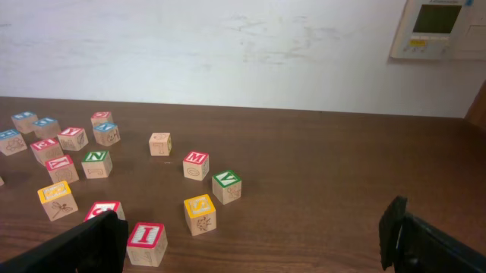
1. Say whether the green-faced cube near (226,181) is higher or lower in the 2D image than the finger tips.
higher
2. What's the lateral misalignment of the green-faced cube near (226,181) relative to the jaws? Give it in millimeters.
left 20 millimeters
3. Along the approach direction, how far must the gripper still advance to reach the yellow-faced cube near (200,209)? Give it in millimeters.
around 151 millimeters
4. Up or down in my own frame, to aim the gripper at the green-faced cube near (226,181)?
down
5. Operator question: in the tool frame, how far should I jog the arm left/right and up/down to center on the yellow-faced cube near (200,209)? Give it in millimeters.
left 48 millimeters, down 124 millimeters
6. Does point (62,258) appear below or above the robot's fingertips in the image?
below
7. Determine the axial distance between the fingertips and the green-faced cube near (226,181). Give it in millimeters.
around 202 millimeters
